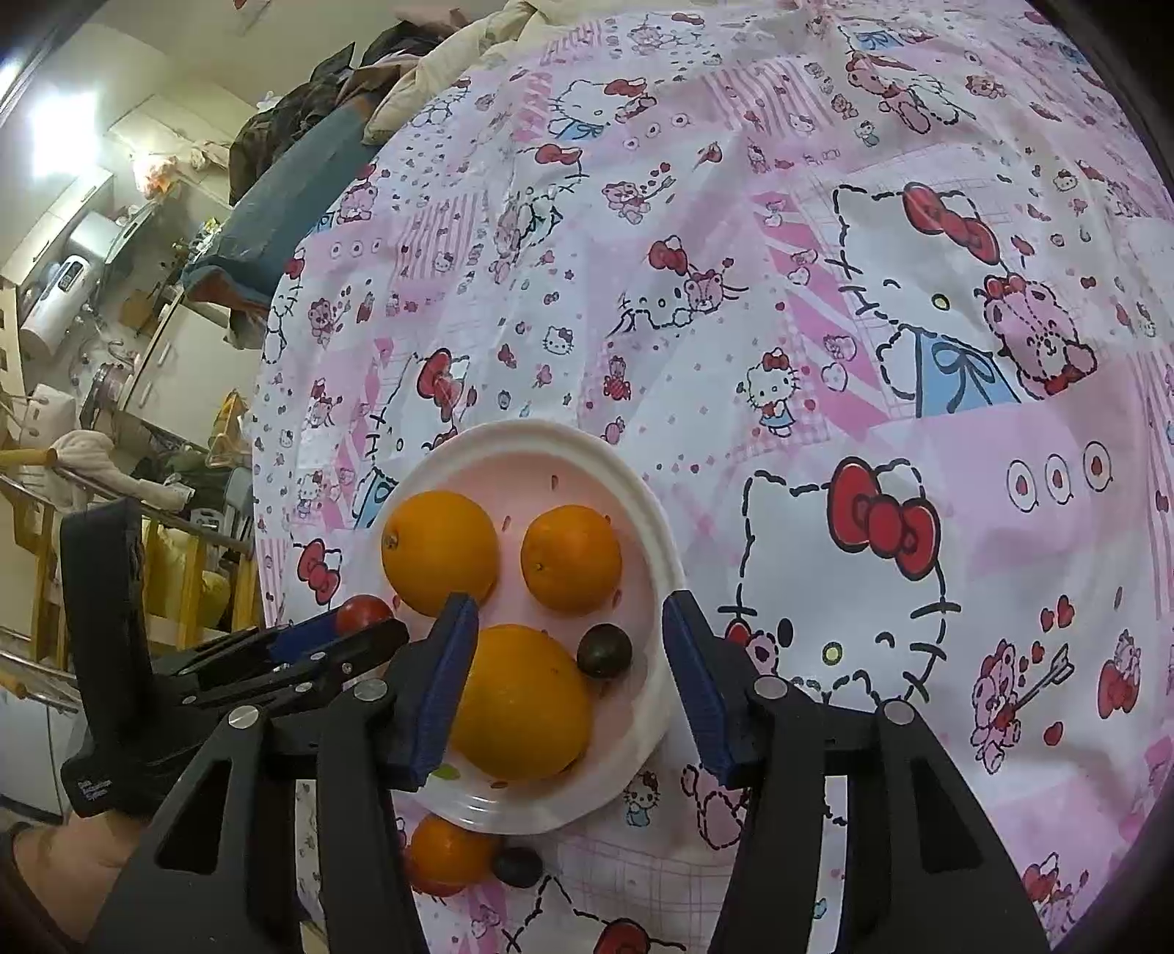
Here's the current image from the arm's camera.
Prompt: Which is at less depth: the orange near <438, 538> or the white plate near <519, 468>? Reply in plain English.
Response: Between the orange near <438, 538> and the white plate near <519, 468>, the one more in the foreground is the orange.

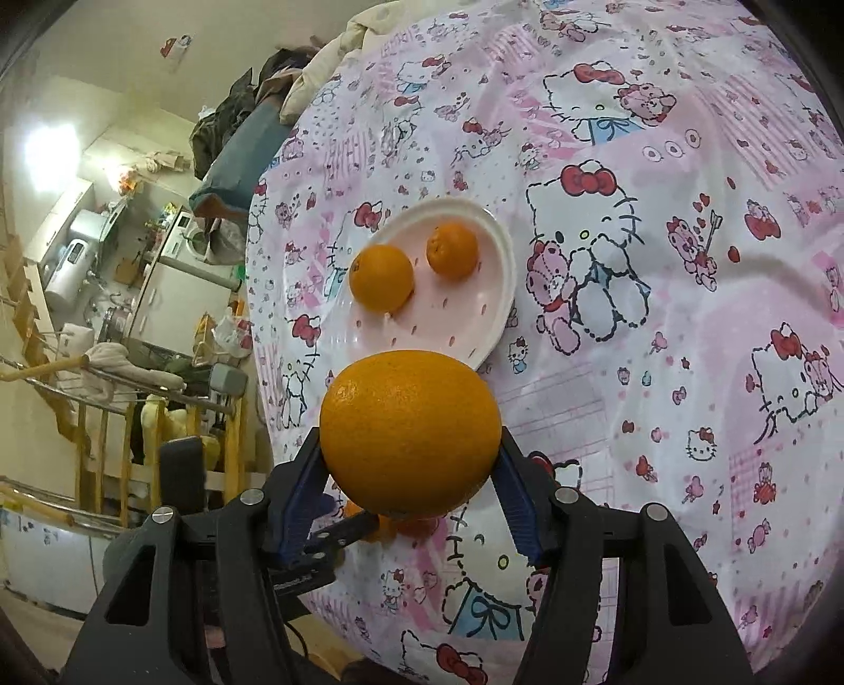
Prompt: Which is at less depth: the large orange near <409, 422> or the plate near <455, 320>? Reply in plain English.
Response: Between the large orange near <409, 422> and the plate near <455, 320>, the one more in the foreground is the large orange.

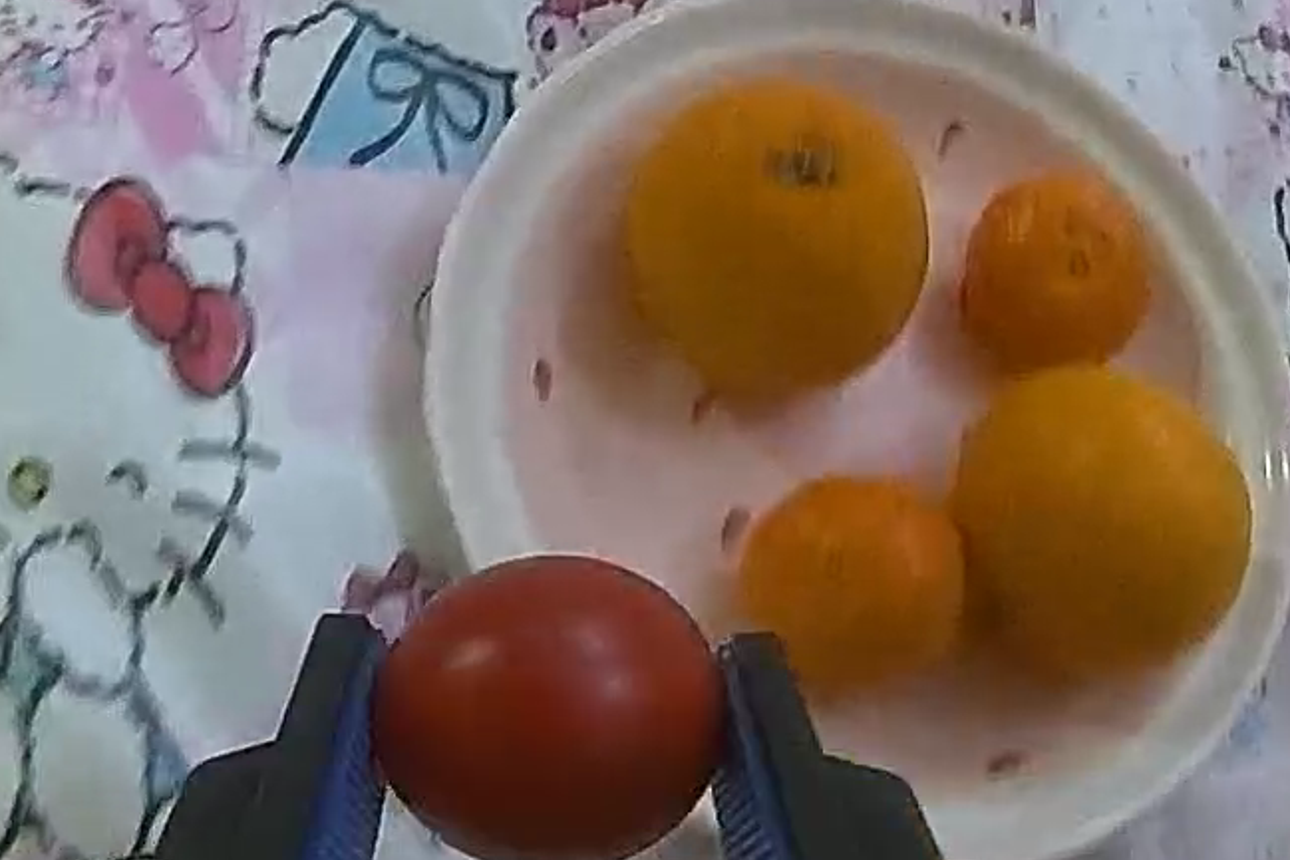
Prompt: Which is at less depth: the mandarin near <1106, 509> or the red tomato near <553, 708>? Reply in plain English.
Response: Between the mandarin near <1106, 509> and the red tomato near <553, 708>, the one more in the foreground is the red tomato.

